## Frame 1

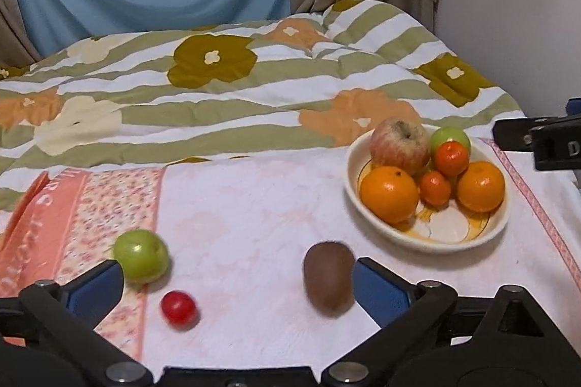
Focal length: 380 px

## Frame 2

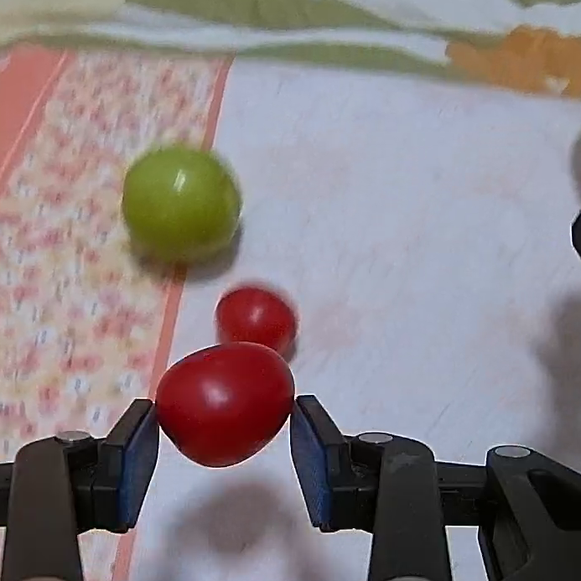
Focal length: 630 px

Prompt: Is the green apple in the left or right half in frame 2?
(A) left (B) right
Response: A

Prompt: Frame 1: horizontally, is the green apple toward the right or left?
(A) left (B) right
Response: A

